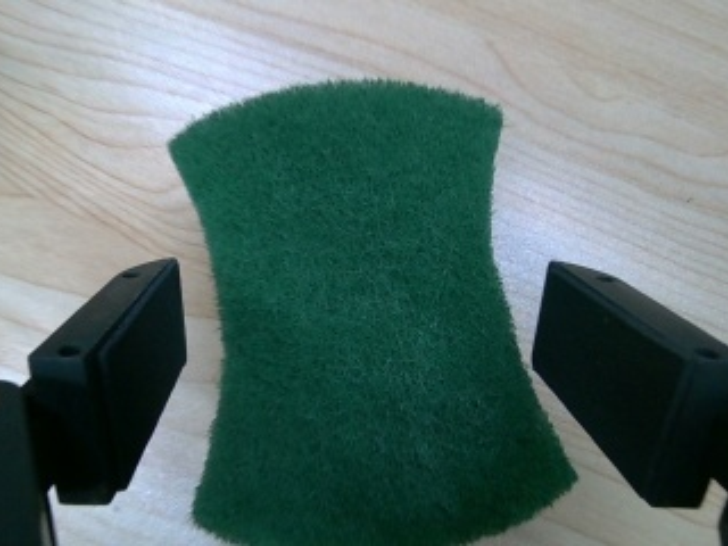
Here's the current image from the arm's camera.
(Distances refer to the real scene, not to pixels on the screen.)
[INFO] Euclidean distance point [14, 117] to point [267, 265]: 0.096 meters
[INFO] can see the green scouring sponge: Yes
